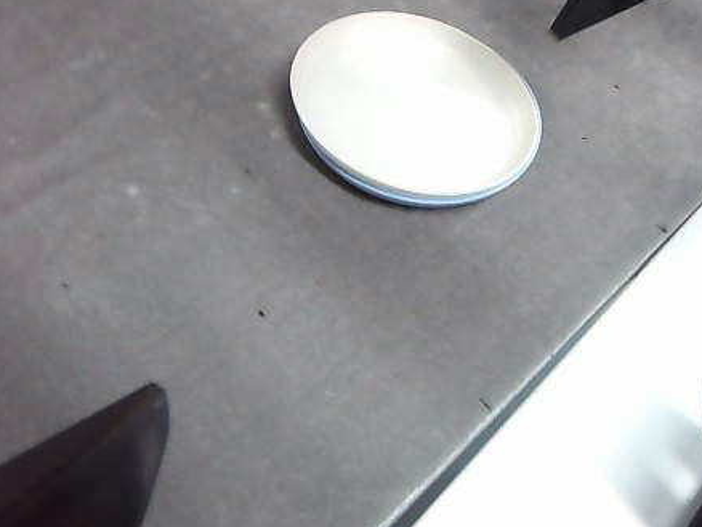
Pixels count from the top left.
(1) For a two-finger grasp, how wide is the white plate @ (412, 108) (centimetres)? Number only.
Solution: 20.3
